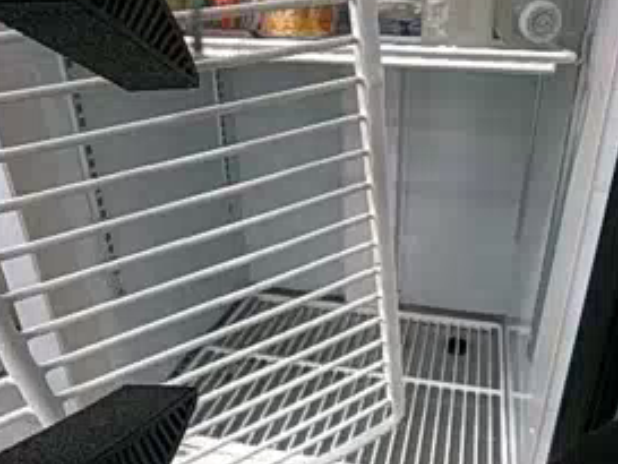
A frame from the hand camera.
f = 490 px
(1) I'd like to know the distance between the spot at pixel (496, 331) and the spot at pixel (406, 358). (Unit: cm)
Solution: Measured point to point, the spot at pixel (496, 331) and the spot at pixel (406, 358) are 17.1 centimetres apart.
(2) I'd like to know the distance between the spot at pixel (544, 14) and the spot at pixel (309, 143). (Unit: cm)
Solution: Measured point to point, the spot at pixel (544, 14) and the spot at pixel (309, 143) are 47.7 centimetres apart.
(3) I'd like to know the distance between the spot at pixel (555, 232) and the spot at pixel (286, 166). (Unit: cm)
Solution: Measured point to point, the spot at pixel (555, 232) and the spot at pixel (286, 166) are 50.4 centimetres apart.
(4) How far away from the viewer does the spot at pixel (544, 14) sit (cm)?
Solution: Seen from the camera, the spot at pixel (544, 14) lies at a depth of 35.3 centimetres.
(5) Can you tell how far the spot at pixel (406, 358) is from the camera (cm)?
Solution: In this image, the depth of the spot at pixel (406, 358) is roughly 74.1 centimetres.
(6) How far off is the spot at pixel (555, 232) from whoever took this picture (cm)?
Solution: The camera depth at the spot at pixel (555, 232) is 40.3 centimetres.
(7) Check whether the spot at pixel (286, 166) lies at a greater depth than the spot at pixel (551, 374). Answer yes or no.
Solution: yes
